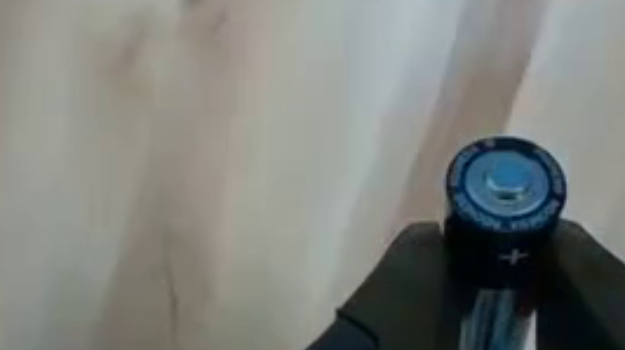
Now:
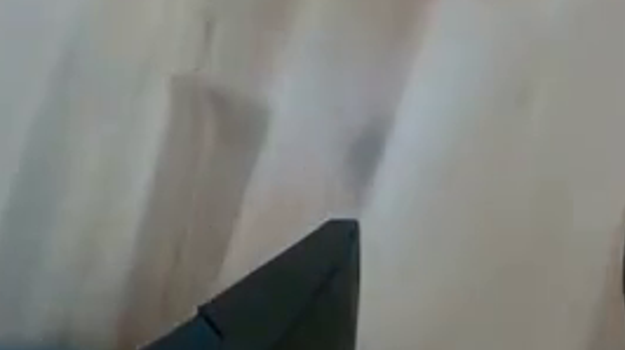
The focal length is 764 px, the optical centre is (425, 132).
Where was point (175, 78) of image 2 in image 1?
out of view
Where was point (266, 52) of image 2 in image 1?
out of view
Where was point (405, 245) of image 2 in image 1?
out of view
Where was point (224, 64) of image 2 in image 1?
out of view
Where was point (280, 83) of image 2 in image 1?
out of view
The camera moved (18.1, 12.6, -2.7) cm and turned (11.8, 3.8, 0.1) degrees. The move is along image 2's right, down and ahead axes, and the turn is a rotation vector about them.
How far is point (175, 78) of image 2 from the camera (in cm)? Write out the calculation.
Same point in image 1: out of view, so can't triangulate
Depth ≈ 28.5 cm
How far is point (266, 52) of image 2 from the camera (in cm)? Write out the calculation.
Same point in image 1: out of view, so can't triangulate
Depth ≈ 28.2 cm
